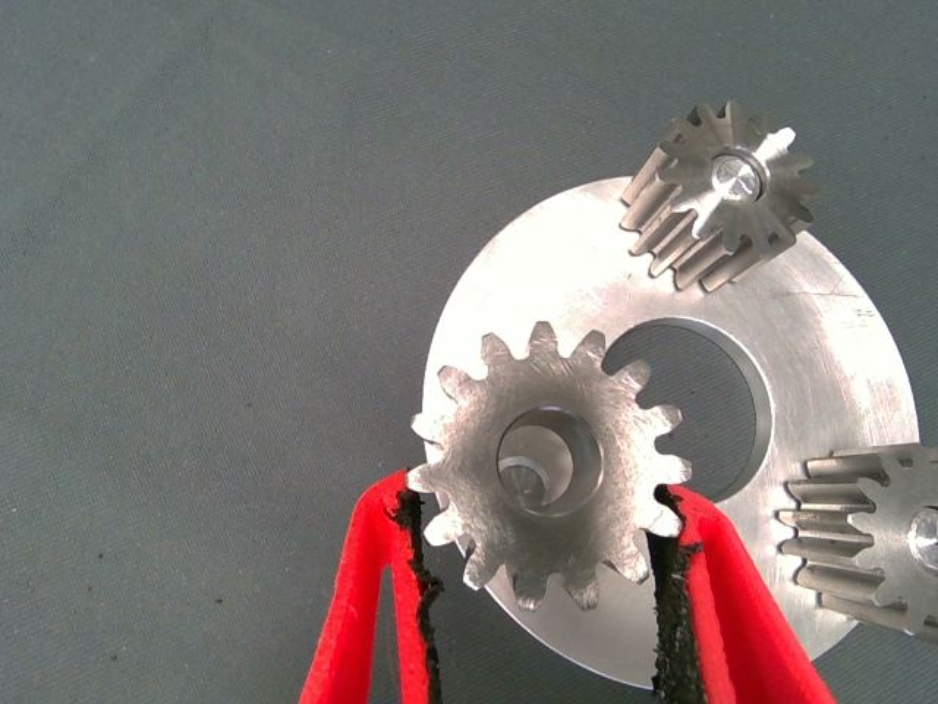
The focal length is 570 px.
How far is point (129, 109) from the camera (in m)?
0.15
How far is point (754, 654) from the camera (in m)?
0.07
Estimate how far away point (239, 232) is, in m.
0.15
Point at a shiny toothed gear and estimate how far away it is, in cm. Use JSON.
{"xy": [525, 524], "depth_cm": 8.0}
